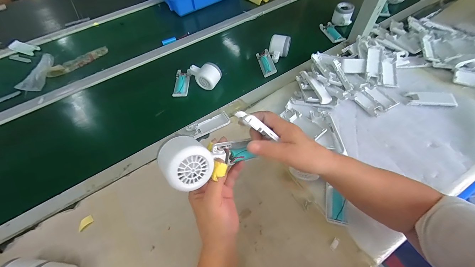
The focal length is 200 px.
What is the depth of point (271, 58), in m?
0.566
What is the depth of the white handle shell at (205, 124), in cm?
49.9
